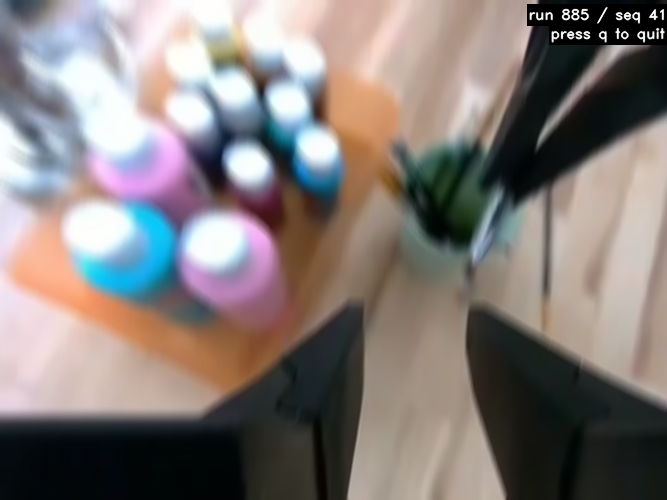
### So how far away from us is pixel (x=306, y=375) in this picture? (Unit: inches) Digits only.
2.8

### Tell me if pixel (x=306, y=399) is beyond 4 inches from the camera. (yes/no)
No.

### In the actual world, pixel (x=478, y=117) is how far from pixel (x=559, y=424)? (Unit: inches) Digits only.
16.7

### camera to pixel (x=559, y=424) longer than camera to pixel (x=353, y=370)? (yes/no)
No.

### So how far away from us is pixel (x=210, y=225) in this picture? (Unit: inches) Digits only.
8.9

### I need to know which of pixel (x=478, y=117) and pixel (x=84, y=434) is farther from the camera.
pixel (x=478, y=117)

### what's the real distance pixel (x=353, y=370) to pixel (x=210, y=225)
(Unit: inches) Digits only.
6.2

